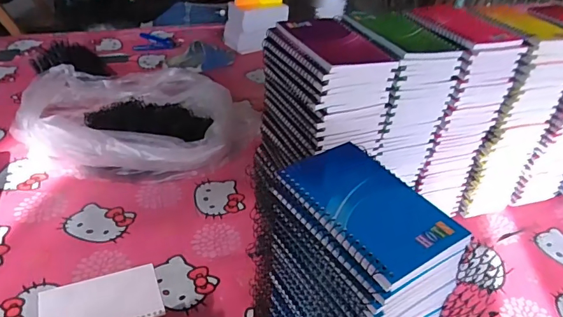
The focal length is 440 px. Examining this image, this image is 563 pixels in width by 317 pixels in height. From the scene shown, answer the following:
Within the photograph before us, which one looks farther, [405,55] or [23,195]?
[23,195]

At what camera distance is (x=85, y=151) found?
638 millimetres

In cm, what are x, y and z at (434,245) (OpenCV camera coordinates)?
(10.4, 5.9, 30.0)

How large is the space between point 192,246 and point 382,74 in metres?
0.336

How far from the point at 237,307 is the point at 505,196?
18.24 inches

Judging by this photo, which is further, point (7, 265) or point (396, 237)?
point (7, 265)

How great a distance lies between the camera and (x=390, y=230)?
1.030 feet

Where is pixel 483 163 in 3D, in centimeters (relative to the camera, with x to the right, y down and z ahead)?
(29.4, 0.7, 64.3)

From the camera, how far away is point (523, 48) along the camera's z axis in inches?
21.15

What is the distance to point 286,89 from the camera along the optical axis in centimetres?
49.9

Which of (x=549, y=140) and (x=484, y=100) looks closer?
(x=484, y=100)

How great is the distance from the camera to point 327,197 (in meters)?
0.333

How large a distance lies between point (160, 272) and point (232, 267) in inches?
3.56

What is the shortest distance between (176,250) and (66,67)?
420mm

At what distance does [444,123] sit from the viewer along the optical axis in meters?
0.558

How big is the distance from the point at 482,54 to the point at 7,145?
750mm

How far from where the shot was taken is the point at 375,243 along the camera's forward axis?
0.981 feet

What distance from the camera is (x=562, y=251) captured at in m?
0.655

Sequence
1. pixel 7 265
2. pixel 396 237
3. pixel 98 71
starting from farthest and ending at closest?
pixel 98 71
pixel 7 265
pixel 396 237

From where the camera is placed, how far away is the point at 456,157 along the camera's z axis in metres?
0.625

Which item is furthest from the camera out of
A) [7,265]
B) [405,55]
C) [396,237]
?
[7,265]

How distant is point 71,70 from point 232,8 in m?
0.498

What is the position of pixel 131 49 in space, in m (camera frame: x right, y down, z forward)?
(-0.385, -0.279, 1.136)
